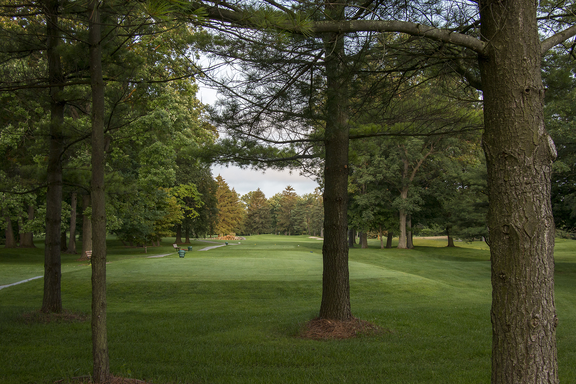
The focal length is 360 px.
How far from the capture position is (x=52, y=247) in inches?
284

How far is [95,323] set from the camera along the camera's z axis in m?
3.63

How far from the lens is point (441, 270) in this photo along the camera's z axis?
63.7ft

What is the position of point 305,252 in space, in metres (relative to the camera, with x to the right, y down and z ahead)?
(1.36, 4.72, 27.69)

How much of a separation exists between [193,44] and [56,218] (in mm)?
5033

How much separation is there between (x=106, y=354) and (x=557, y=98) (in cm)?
684

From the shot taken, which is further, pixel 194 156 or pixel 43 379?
pixel 194 156

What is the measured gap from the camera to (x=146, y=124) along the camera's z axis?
14820 millimetres

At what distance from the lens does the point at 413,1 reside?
3936 mm

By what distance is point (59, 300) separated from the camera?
7.27m

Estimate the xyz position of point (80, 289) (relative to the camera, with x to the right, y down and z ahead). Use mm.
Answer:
(-6618, 3096, 11328)

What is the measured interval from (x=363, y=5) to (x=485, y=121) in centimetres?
200

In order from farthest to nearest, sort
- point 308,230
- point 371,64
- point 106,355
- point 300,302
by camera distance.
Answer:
point 308,230 → point 300,302 → point 371,64 → point 106,355

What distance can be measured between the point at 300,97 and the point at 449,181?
83.1ft

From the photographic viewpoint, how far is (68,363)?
4.27 meters

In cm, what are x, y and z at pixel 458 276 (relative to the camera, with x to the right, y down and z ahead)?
(855, 424, 1789)

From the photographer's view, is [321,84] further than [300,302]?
No

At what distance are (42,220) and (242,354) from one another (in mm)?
15372

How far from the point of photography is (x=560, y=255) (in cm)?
2722

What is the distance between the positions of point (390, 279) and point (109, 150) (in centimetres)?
1203

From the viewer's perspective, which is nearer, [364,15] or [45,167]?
[364,15]

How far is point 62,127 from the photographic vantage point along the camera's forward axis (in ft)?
22.7

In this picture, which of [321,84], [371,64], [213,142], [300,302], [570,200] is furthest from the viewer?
[570,200]
